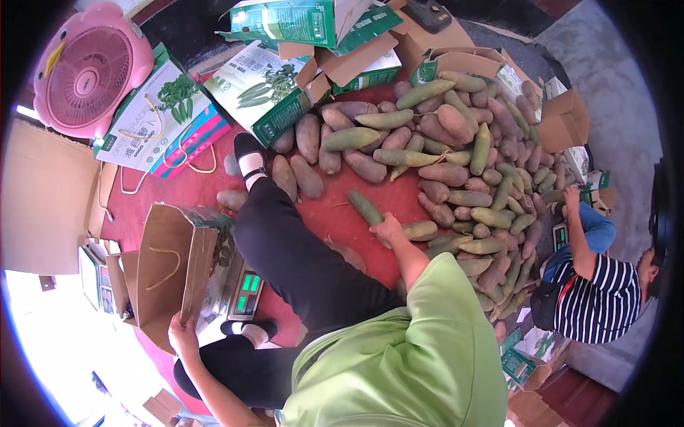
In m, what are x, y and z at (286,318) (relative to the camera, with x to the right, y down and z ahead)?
(-0.182, 0.390, 0.720)

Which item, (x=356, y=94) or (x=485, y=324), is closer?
(x=485, y=324)

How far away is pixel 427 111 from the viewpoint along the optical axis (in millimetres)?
647

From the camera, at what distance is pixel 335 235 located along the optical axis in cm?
72.2

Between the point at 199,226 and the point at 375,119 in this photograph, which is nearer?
the point at 199,226

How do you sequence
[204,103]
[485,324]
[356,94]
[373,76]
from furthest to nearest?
[356,94] → [373,76] → [204,103] → [485,324]

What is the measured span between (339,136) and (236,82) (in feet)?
1.222

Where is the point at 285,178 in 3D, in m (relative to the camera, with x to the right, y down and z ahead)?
(-0.153, -0.104, 0.648)

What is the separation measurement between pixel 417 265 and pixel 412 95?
0.543m

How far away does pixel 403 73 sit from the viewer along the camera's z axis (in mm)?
696

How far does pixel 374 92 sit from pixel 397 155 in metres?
0.313

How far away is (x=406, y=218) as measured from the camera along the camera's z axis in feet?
2.445

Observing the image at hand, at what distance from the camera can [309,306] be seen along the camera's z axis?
0.349 m

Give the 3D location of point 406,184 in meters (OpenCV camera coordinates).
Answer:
(0.243, -0.098, 0.726)

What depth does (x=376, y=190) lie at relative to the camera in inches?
28.85

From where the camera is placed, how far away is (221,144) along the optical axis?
710mm

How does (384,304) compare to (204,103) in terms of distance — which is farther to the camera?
(204,103)

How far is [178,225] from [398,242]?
1.827 feet

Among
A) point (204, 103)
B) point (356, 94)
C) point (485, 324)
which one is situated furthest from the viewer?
point (356, 94)

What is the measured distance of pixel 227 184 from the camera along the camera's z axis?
714 mm

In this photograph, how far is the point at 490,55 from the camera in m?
0.549

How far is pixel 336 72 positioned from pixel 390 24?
0.250 meters

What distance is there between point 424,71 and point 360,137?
31.2 centimetres
